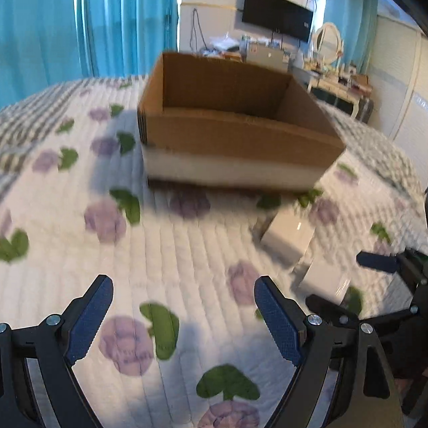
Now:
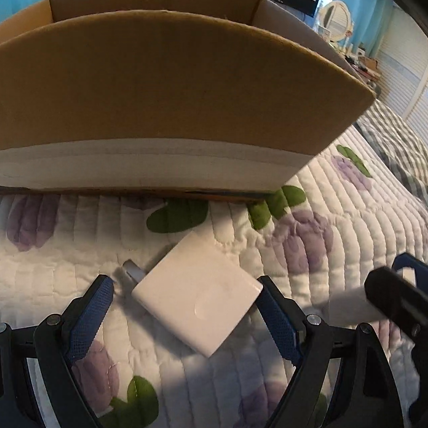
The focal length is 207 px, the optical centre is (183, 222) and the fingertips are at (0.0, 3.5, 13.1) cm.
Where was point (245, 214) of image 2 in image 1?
[297, 201]
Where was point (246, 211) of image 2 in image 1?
[297, 199]
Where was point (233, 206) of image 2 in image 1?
[291, 197]
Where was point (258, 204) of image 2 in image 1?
[302, 196]
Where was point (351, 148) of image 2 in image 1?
[345, 164]
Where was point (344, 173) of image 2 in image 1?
[342, 178]
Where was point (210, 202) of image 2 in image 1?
[280, 195]
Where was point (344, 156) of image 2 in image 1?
[341, 169]
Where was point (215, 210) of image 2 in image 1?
[283, 199]
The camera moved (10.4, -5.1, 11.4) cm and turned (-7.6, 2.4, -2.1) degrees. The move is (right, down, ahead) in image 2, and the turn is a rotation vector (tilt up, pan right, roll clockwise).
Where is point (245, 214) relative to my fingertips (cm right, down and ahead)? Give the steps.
Same point in image 1: (297, 201)
Lens distortion: too large to triangulate
Depth by eye ≈ 13.8 cm
Right of the camera ≈ 4.3 cm
Down from the camera ≈ -0.5 cm
From the fingertips = (right, down, depth) − fingertips = (4.3, -0.5, 13.8) − (0.0, 3.5, 13.1) = (4.3, -4.0, 0.7) cm
Is that point where the fingertips would close? no
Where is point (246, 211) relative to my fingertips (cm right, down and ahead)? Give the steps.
Same point in image 1: (297, 199)
Lens distortion: too large to triangulate
Depth by eye ≈ 13.9 cm
Right of the camera ≈ 4.4 cm
Down from the camera ≈ -0.8 cm
From the fingertips = (right, down, depth) − fingertips = (4.4, -0.8, 13.9) − (0.0, 3.5, 13.1) = (4.4, -4.3, 0.8) cm
Is that point where the fingertips would close? no
